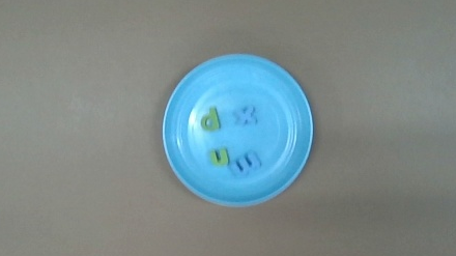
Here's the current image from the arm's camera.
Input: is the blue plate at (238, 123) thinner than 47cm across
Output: yes
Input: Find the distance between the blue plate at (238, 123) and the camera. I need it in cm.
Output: 55.5cm
